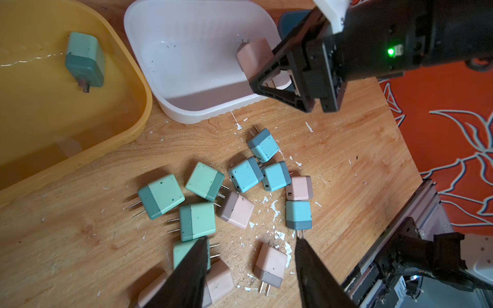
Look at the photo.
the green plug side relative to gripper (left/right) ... left
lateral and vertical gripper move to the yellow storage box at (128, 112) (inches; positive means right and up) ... [-6.8, 0.8]
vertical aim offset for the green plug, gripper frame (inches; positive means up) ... 3.4
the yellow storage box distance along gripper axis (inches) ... 7.1
